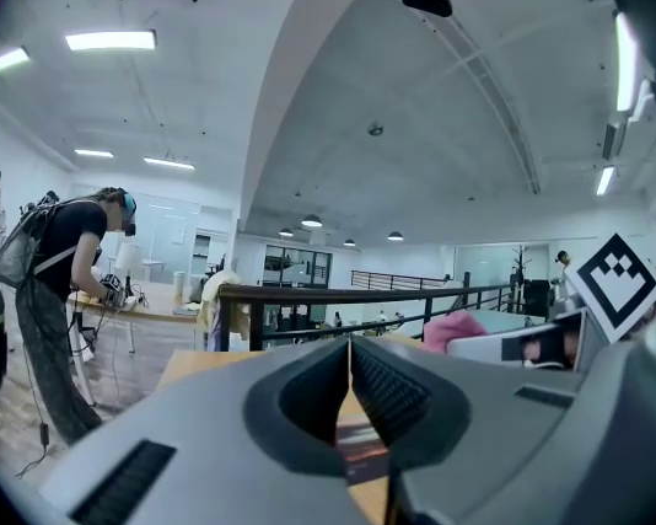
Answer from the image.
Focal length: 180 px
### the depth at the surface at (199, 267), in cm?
roughly 445.0cm

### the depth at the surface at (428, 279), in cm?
roughly 507.7cm

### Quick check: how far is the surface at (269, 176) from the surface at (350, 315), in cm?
roughly 519.3cm

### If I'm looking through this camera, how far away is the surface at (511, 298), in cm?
roughly 300.4cm

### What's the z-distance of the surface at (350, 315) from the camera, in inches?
roughly 259.3in

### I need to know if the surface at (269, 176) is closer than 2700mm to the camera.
no

